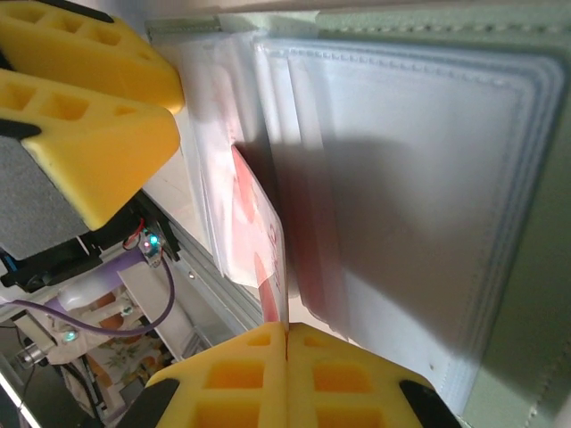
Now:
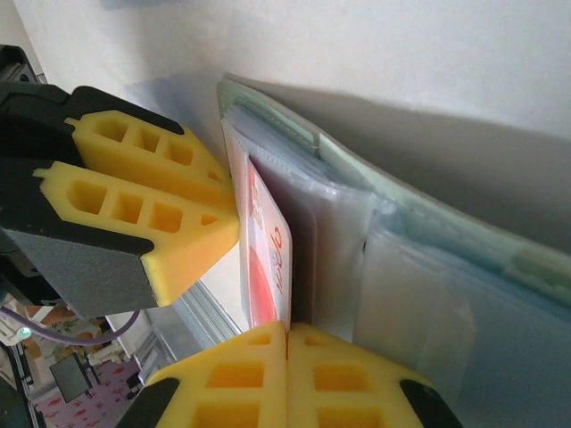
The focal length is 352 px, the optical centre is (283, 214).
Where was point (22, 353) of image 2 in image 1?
[94, 380]
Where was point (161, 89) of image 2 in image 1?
hidden
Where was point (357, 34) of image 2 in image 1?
out of view
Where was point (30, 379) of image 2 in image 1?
[104, 404]
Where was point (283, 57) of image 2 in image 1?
out of view
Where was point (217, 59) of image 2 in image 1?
[149, 13]
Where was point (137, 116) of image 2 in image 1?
moved
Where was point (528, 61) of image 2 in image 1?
out of view
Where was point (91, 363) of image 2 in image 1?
hidden
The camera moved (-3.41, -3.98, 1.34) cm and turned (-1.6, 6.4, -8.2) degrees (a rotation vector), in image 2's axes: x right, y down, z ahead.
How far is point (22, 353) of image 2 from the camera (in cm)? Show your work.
Match in image 1: (94, 380)
Lens distortion: small
Corrected for the turn = (94, 380) rotated by (1.6, -6.4, 8.2) degrees = (20, 347)
Disparity in y = 347 − 353 = -6 px, too small to triangulate
Depth ≈ 317.3 cm
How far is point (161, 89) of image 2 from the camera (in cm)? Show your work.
Match in image 1: hidden, so can't triangulate
Depth ≈ 16.5 cm
